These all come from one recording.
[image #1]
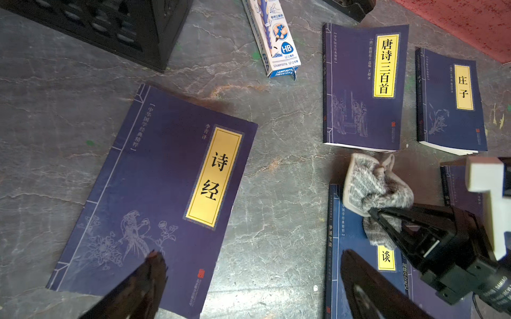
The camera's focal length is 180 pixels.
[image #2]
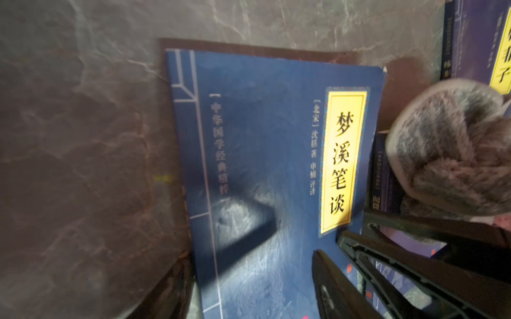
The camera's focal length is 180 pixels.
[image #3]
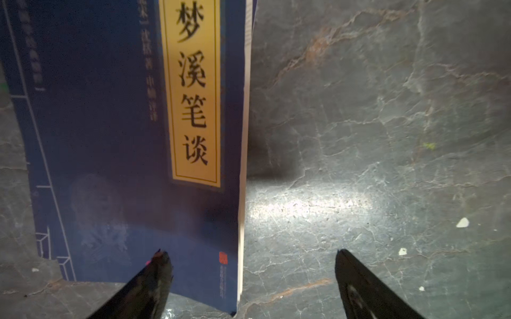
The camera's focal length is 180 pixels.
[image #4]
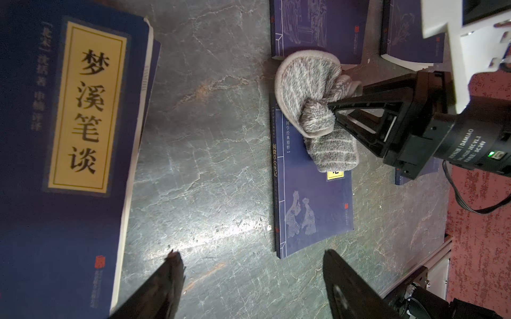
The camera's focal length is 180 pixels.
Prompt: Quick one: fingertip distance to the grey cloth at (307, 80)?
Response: 18.2 cm.

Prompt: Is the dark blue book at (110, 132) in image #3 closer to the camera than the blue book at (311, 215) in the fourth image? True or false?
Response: True.

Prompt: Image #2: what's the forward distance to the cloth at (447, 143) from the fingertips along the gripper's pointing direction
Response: 7.1 cm.

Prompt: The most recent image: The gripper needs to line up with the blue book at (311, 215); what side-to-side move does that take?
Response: Right by 8.0 cm.

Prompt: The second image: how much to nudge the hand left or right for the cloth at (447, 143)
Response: Right by 15.7 cm.

